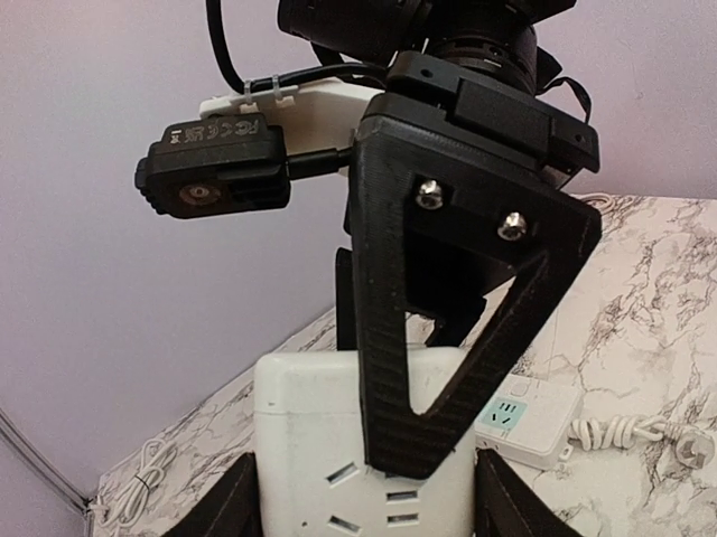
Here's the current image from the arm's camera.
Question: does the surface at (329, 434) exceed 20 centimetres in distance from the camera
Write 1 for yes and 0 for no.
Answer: 0

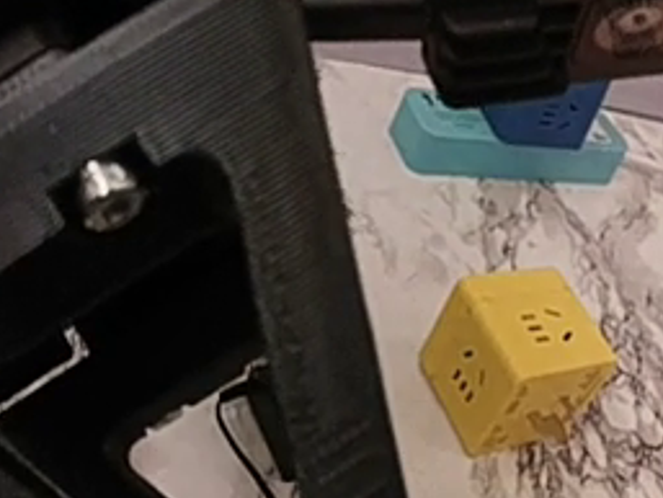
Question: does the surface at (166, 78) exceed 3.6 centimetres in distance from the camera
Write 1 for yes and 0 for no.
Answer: 1

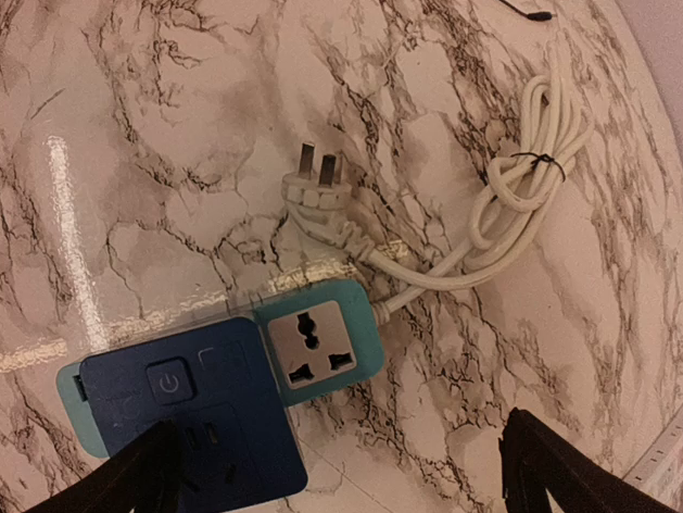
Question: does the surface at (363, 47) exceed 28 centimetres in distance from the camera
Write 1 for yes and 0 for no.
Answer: 0

